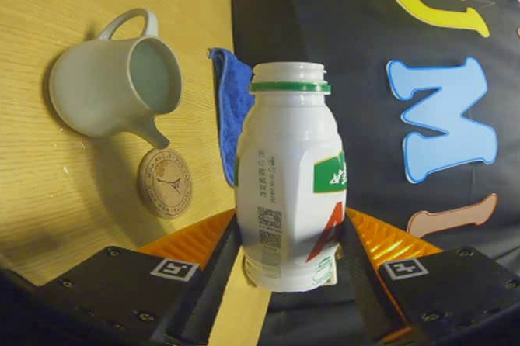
[INFO] breadth of the bottle: 2 inches
